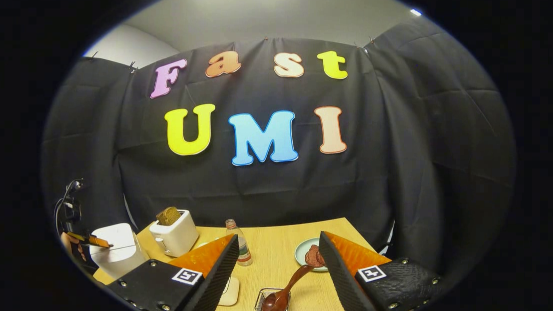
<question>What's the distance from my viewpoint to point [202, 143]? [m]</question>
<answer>About 0.803 m from the camera.</answer>
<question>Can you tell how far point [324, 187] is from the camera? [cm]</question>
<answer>Its depth is about 84.0 cm.</answer>
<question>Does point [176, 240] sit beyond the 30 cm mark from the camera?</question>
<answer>yes</answer>
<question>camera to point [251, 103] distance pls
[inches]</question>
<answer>Close to 33.1 in.</answer>
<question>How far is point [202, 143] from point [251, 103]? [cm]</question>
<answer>That's roughly 36.0 cm.</answer>
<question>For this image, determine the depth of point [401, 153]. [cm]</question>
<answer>Estimated at 70.2 cm.</answer>
